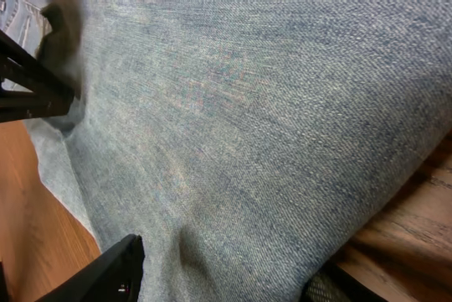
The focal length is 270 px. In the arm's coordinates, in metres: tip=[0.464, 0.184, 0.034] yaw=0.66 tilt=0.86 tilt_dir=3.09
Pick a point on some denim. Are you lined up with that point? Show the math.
Denim: at (263, 111)
Spot straight below the gripper: (260, 234)
Gap right in the image ≈ 0.002 m
Gap up in the image ≈ 0.054 m
Image right, in the arm's axes = (cos(yaw), sin(yaw)) = (cos(0.66), sin(0.66)) = (0.790, 0.613)
Image up, in the arm's axes = (-sin(yaw), cos(yaw)) = (-0.613, 0.790)
Move = gap right × image right + gap up × image up = 0.002 × (0.790, 0.613) + 0.054 × (-0.613, 0.790) = (-0.032, 0.044) m
Target = tip + move = (0.464, 0.184) + (-0.032, 0.044) = (0.432, 0.228) m
Length of the move = √((-0.032)² + 0.044²) = 0.054 m
Lined up (within 0.02 m)? 0.054 ≥ 0.02, so no
